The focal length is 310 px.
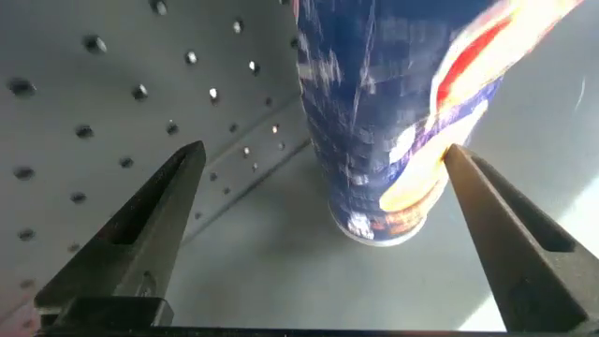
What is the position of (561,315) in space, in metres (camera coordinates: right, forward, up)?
(0.058, 0.068, -0.033)

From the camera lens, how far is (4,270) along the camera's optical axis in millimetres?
134

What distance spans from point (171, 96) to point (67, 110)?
39mm

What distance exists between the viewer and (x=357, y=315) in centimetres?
18.4

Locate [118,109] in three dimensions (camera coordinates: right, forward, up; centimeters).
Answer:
(-7.2, 12.2, 2.4)

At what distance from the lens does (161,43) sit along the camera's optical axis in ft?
0.382

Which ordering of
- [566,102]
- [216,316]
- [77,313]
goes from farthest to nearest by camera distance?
[566,102]
[216,316]
[77,313]

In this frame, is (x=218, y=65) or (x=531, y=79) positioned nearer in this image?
(x=218, y=65)

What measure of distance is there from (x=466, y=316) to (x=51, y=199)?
0.723ft

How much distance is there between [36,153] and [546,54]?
35.8 cm

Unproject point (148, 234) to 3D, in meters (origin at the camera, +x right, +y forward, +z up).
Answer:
(-0.040, 0.081, -0.017)

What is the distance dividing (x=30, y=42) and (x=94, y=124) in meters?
0.035

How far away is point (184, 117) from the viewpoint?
14.6cm

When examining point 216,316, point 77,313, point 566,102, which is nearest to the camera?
point 77,313

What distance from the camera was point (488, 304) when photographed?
180 millimetres

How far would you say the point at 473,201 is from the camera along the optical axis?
0.350 ft

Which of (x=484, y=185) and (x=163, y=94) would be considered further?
(x=163, y=94)

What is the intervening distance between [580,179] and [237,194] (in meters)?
0.240

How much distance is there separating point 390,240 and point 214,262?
0.115 m

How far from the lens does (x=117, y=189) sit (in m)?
0.146

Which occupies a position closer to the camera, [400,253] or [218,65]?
[218,65]

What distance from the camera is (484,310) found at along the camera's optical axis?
179 millimetres

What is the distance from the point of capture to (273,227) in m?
0.212
